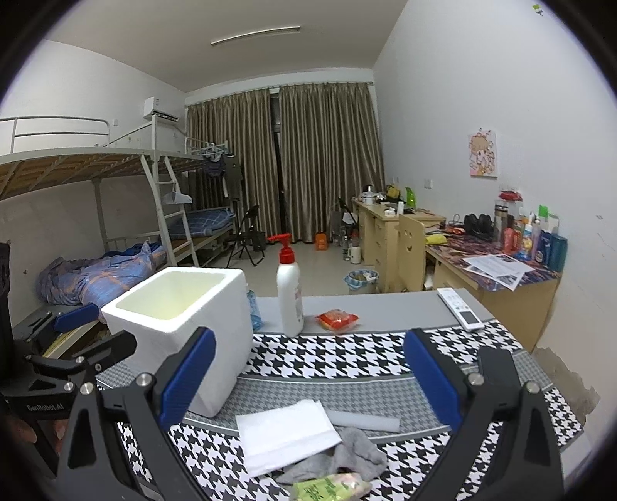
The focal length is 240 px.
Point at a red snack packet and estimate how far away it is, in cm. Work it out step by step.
Position in the image: (335, 320)
Endpoints: (319, 324), (354, 314)
Size in the image = √((354 - 319)² + (324 - 314)²) = 36 px
True size ≈ 7.4 cm
Depth = focal length × true size / size in the image = 240 × 7.4 / 36 = 49.3 cm
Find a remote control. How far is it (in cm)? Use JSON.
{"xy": [470, 322], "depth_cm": 39.9}
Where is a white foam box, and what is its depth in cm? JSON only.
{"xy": [161, 310], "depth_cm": 36.2}
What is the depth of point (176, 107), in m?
3.012
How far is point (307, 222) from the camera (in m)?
3.859
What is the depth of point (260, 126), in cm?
340.2
